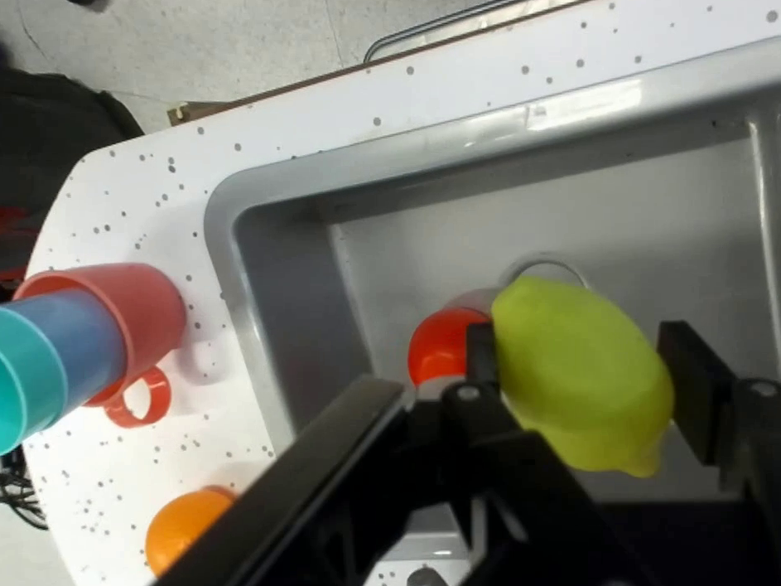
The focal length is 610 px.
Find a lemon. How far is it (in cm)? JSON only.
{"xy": [582, 388], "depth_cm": 14.4}
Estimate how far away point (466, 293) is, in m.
0.314
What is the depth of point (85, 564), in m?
0.346
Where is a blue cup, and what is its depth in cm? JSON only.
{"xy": [84, 338], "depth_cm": 22.7}
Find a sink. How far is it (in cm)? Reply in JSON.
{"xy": [349, 168], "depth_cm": 23.5}
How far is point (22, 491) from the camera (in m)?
1.228
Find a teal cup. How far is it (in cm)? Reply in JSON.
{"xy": [2, 376], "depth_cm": 21.3}
